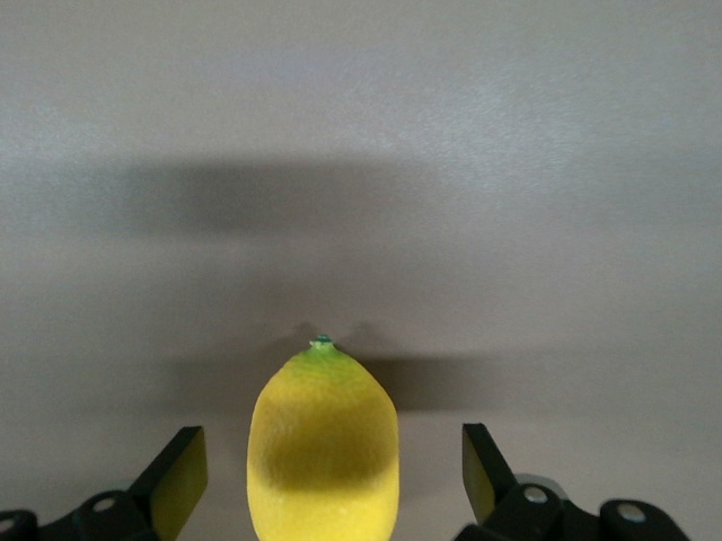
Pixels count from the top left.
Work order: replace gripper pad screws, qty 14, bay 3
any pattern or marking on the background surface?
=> No print, just soft shadow bands
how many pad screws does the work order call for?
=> 14 screws
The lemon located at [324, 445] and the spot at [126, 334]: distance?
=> Around 11.3 cm.
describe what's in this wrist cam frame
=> A yellow lemon with a green tip sits between two black gripper fingers over a plain grey surface.
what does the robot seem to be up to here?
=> It looks like it's lining up to grasp the lemon.
